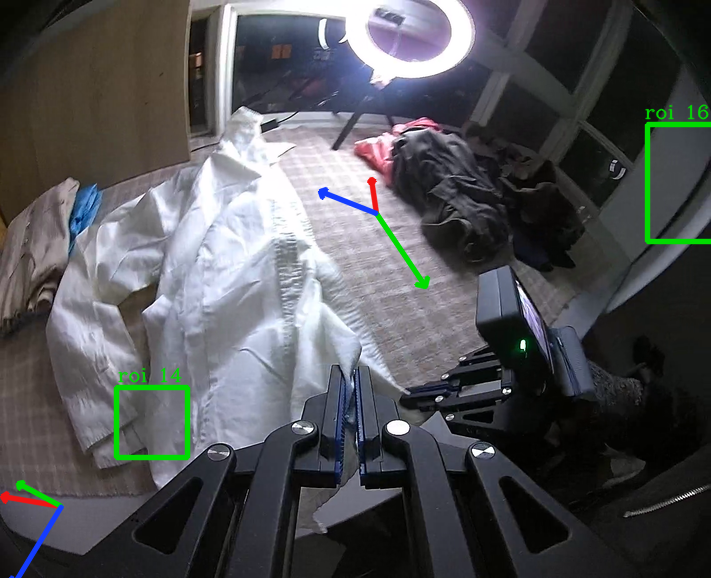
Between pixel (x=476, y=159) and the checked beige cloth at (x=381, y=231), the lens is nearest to the checked beige cloth at (x=381, y=231).
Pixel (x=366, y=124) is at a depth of 23.8 inches.
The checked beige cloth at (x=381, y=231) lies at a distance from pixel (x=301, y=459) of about 14.2 inches.
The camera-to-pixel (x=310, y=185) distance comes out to 16.5 inches.
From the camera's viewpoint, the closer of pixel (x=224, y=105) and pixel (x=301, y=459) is pixel (x=301, y=459).
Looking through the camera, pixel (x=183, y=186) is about 14.8 inches away.
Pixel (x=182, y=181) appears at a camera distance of 15.0 inches.
